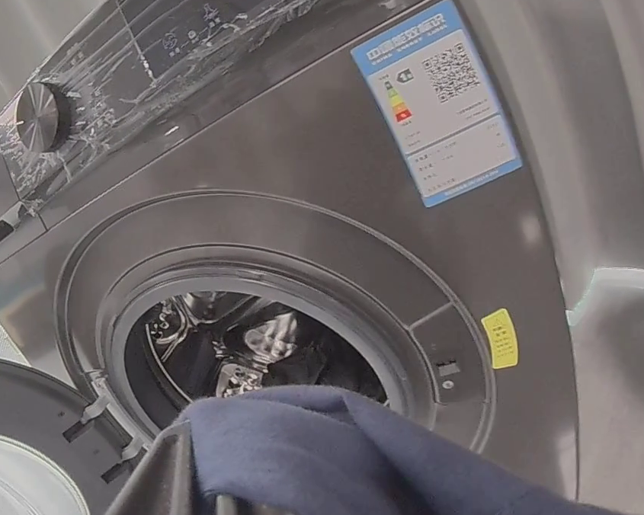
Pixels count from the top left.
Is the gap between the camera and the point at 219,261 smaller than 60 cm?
yep
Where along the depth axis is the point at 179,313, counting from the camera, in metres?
0.742
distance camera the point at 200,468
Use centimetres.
7.5
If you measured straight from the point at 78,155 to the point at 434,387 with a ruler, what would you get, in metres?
0.360
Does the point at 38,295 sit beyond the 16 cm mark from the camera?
yep
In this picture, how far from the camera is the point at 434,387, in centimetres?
35.0
